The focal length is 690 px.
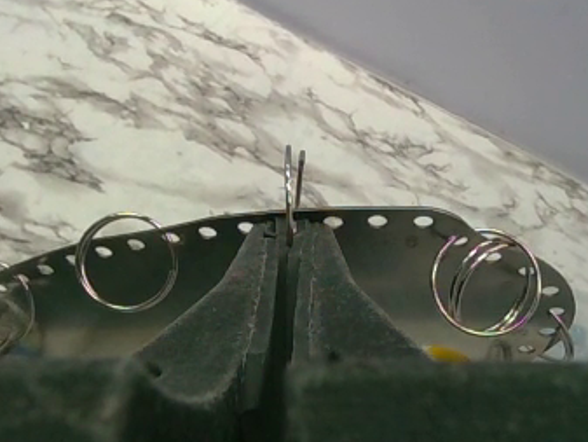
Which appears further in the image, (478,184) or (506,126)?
(506,126)

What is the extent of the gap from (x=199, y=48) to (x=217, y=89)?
63 millimetres

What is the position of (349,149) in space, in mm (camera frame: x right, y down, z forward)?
(57, -73, 688)

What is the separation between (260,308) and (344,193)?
55.5 centimetres

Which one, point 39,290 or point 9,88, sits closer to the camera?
point 39,290

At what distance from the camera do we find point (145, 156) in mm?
600

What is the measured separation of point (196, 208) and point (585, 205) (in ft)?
1.445

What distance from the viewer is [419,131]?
739mm

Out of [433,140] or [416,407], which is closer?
[416,407]

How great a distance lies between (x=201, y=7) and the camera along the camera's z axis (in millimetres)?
757

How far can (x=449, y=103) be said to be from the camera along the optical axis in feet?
2.574

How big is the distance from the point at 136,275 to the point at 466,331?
0.078 m

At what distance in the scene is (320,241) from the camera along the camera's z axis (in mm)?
129

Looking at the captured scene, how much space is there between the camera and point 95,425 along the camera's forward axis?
3.4cm

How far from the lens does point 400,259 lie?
0.155 meters

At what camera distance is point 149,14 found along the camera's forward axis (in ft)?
2.367

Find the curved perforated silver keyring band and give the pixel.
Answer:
[400, 252]

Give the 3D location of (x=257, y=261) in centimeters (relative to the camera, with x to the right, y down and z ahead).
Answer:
(-0.6, 0.7, 11.7)
